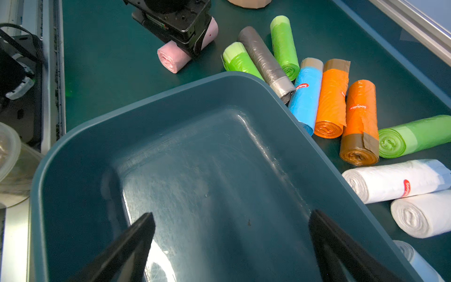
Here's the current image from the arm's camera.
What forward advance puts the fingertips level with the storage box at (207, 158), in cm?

It's 12.7 centimeters.

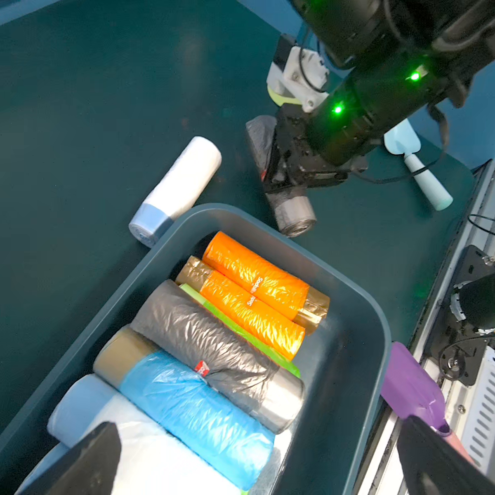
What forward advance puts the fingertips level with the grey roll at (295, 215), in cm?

It's 25.7 centimeters.

